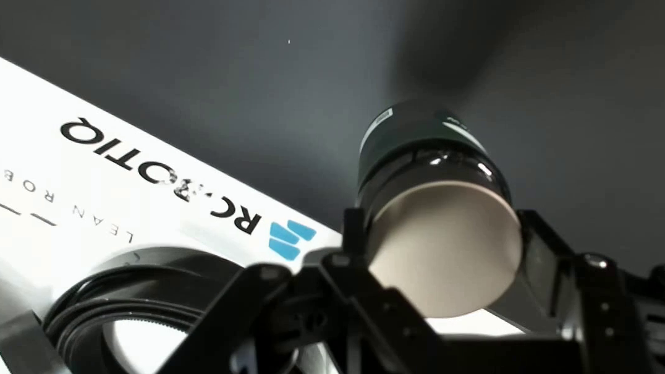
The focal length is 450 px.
distance from camera to pixel (633, 258)?
(a) 0.573 m
(b) 0.878 m
(c) 1.346 m
(d) 0.374 m

(d)

So how far is pixel (633, 258) from pixel (645, 352)?
(a) 0.181 m
(b) 0.358 m

(b)

Distance of pixel (107, 190) from camera < 0.2 m?
(a) Yes
(b) No

(b)

Compare the depth of pixel (262, 141) and pixel (645, 352); which is closer to the camera?
(a) pixel (645, 352)
(b) pixel (262, 141)

(a)

Is pixel (625, 124) in excess of 0.41 m from the lens?
(a) No
(b) Yes

(a)

